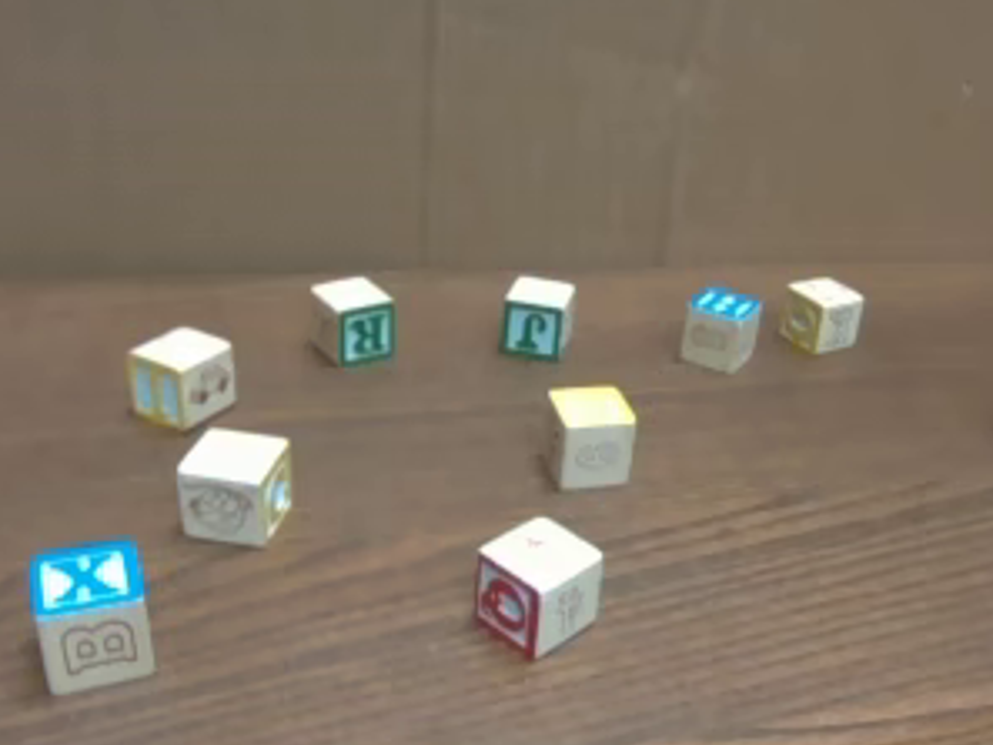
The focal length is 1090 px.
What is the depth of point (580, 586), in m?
0.358
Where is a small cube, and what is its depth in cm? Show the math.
Location: (543, 569)
Edge pixels: (483, 548), (589, 622)
Size in pixels = √((589 - 483)² + (622 - 548)²) = 129 px
True size ≈ 4.4 cm
Distance = focal length · true size / size in pixels = 1090 · 4.4 / 129 = 37.2 cm
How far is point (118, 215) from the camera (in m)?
0.568
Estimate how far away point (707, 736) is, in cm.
33.7
